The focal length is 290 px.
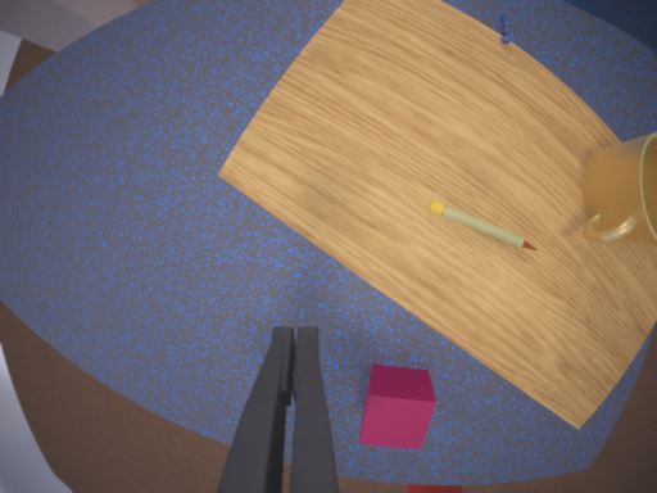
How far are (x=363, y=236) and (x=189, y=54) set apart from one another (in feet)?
0.92

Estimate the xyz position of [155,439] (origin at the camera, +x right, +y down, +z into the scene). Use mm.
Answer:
(-1091, 1220, 1352)

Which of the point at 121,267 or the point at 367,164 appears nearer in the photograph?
the point at 367,164

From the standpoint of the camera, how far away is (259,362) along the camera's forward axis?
0.891ft

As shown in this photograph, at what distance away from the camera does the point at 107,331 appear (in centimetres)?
31.6

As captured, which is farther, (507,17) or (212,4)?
(212,4)

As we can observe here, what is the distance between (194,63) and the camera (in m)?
0.26

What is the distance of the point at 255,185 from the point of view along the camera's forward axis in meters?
0.26

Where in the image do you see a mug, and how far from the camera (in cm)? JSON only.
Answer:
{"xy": [621, 193], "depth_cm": 14.4}

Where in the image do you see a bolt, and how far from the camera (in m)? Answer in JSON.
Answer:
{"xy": [503, 31], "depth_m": 0.192}

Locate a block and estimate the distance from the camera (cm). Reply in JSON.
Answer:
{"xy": [397, 407], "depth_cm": 19.6}

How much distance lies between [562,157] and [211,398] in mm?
443

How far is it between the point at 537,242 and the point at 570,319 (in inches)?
3.54

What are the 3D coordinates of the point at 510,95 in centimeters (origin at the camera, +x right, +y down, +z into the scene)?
(16.3, -13.6, 20.5)

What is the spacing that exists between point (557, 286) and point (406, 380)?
0.540ft

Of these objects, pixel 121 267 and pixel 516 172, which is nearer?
pixel 516 172

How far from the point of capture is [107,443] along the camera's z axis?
4.971ft

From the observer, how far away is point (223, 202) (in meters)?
0.26

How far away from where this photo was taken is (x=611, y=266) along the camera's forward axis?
197 mm

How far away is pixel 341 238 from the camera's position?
245 mm

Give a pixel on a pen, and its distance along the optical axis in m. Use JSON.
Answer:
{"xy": [479, 225], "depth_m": 0.215}
